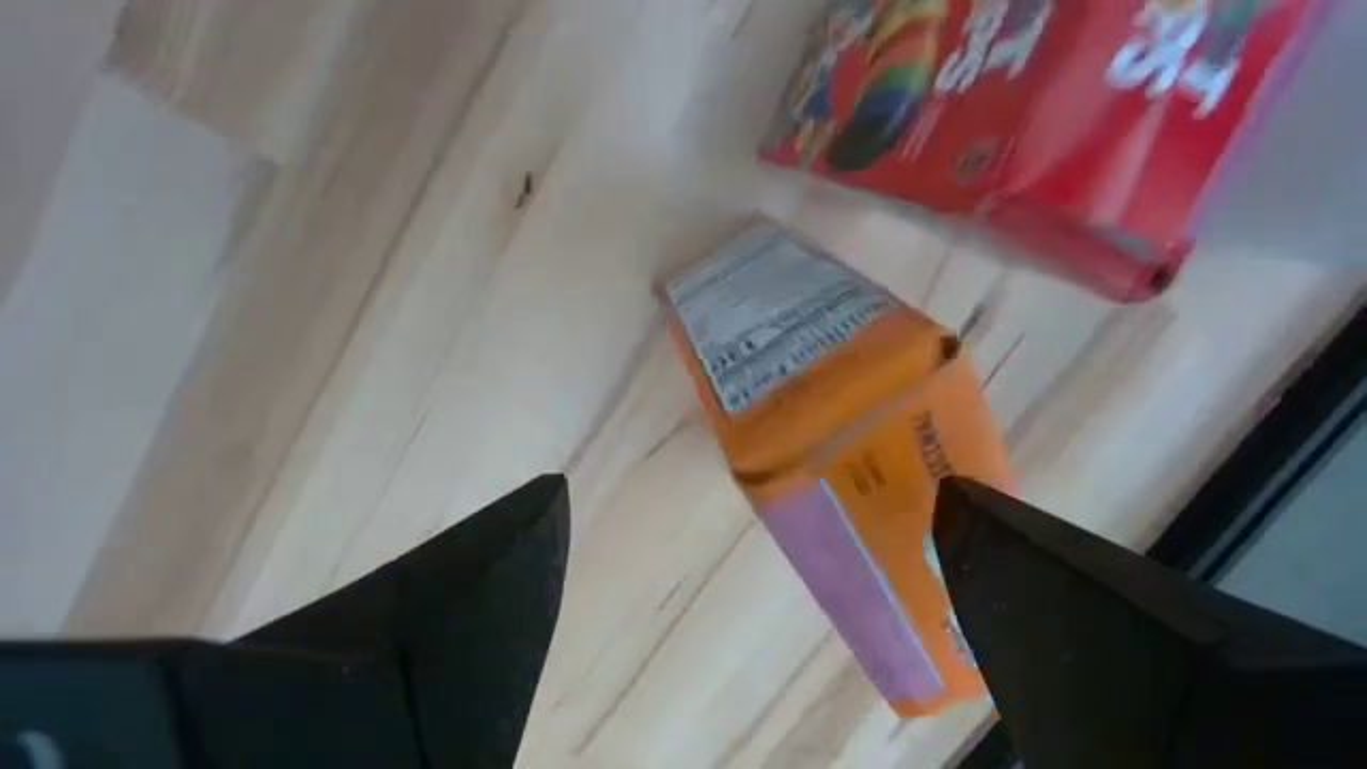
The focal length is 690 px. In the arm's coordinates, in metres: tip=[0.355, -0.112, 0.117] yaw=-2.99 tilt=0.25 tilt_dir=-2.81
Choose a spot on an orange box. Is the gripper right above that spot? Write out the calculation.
Orange box: pixel (855, 460)
Going straight down, the gripper lands at: (758, 505)
Error right in the image ~ 0.014 m
Error up in the image ~ 0.008 m
Image right, in the arm's axes = (cos(yaw), sin(yaw)) = (cos(-2.99), sin(-2.99)) = (-0.989, -0.151)
Image up, in the arm's axes = (-sin(yaw), cos(yaw)) = (0.151, -0.989)
Move = error right * image right + error up * image up = 0.014 * (-0.989, -0.151) + 0.008 * (0.151, -0.989) = (-0.013, -0.010) m
Goal = tip + move = (0.355, -0.112) + (-0.013, -0.010) = (0.342, -0.122) m
Length of the move = sqrt((-0.013)**2 + (-0.010)**2) = 0.016 m
Lined up (within 0.02 m)? 0.016 < 0.02, so yes
